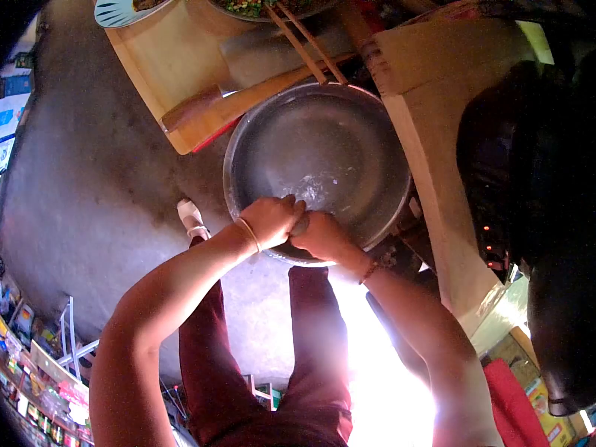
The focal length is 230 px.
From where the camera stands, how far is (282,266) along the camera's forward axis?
41.98 inches

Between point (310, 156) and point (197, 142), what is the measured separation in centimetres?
22.8

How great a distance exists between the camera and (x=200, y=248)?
268 mm

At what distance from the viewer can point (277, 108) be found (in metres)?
0.41

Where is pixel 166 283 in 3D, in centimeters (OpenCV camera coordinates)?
(-15.4, 6.7, 22.7)

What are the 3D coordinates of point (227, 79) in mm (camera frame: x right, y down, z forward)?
(-100, -199, 263)

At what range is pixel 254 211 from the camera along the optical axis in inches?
13.34

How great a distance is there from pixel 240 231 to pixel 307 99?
11.64 inches

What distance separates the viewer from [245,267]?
1.05 m

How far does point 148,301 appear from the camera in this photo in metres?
0.20

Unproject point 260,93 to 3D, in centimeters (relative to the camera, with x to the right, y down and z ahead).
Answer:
(-5.7, -18.7, 28.9)

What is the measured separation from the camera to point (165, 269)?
23.1 cm

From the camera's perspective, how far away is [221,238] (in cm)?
29.0

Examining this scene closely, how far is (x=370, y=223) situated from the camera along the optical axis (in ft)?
1.62
